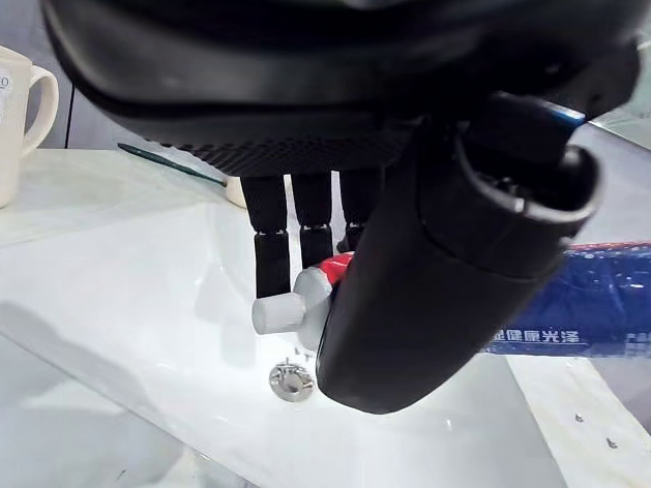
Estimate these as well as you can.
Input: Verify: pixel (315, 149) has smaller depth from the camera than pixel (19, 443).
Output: yes
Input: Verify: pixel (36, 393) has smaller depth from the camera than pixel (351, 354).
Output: no
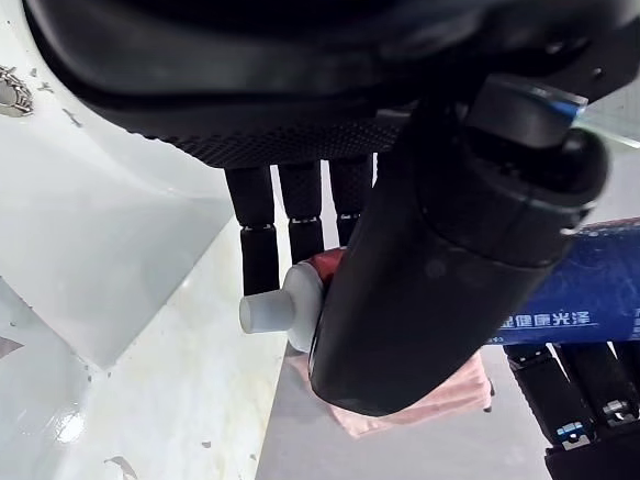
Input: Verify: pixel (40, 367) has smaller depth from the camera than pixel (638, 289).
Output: no
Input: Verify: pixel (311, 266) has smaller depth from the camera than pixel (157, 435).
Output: yes
